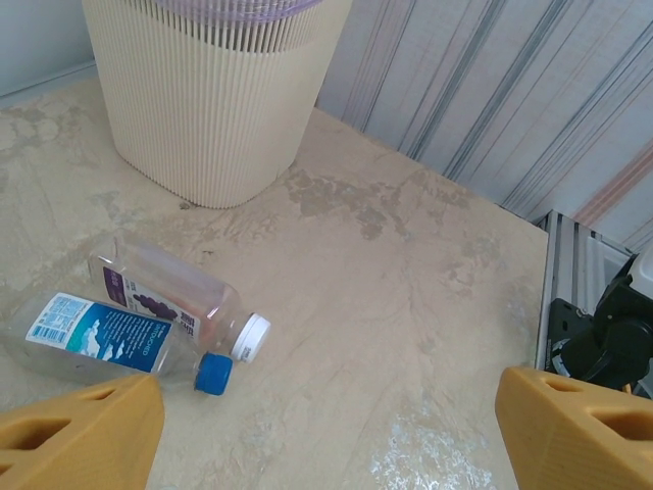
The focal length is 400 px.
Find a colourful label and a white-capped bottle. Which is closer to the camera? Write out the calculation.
Colourful label: at (73, 324), depth ≈ 28.5 cm
White-capped bottle: at (144, 278), depth ≈ 32.1 cm
Compare the depths: 28.5 < 32.1
Closer to the camera: colourful label
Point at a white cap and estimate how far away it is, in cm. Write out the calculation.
Position in the image: (255, 332)
Edges: (239, 360), (263, 317)
Span in pixels = sqrt((263 - 239)^2 + (360 - 317)^2) = 49 px
True span ≈ 3.9 cm
Distance from the camera = focal length * true span / span in pixels = 400 * 3.9 / 49 = 31.8 cm
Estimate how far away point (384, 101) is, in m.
0.698
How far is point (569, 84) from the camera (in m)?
0.559
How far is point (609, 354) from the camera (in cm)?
37.8
